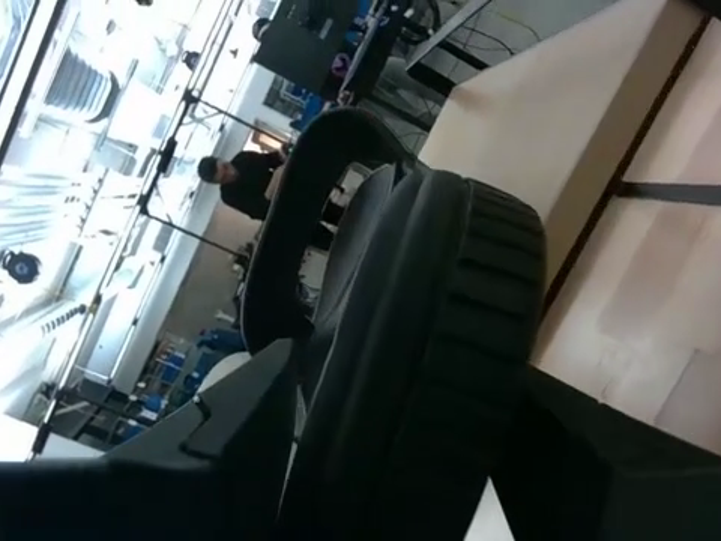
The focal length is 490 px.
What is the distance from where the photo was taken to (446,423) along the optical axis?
2.65 inches

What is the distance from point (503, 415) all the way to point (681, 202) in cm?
29.9

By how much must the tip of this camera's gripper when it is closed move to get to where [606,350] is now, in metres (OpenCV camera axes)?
(0.145, 0.029, 0.194)

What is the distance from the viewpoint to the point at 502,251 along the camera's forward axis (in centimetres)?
7.4

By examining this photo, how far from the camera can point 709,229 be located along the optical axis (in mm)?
274

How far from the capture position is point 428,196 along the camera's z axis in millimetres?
77

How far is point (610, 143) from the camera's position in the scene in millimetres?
140

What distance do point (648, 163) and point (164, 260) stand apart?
3.951 m

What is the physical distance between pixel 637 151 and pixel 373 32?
8.682 feet

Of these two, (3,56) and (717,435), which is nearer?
(717,435)

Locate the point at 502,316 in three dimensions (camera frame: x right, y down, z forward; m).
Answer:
(0.020, 0.007, 0.070)

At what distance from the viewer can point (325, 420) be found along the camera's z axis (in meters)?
0.069

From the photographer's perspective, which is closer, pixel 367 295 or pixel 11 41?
pixel 367 295

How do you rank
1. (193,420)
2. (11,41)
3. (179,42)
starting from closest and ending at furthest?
(193,420) < (11,41) < (179,42)

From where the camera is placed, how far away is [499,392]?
6.8 centimetres

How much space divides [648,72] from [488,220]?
96mm

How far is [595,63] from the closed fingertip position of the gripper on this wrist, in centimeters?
11.7

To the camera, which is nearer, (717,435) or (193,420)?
(193,420)

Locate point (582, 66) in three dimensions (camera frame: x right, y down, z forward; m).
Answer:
(0.072, -0.066, 0.161)

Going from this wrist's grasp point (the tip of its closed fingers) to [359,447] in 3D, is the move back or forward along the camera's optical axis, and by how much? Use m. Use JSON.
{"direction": "back", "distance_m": 0.043}

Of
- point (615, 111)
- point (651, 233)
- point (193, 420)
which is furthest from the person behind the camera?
point (651, 233)

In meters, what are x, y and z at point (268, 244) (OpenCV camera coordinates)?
(-0.033, -0.009, 0.172)

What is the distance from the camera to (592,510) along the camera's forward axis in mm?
63

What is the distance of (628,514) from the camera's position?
0.057 m

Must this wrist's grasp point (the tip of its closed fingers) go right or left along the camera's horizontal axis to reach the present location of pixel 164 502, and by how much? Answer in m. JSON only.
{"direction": "left", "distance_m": 0.022}

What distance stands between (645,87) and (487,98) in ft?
0.374
